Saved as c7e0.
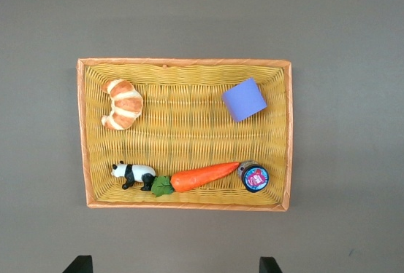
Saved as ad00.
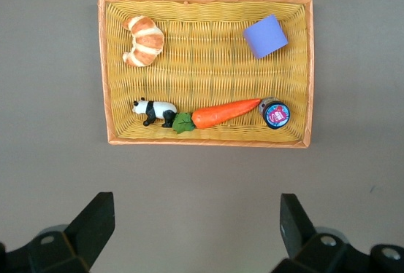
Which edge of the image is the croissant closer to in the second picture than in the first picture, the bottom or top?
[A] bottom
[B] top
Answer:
[B] top
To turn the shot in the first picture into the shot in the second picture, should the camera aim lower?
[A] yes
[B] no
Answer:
[A] yes
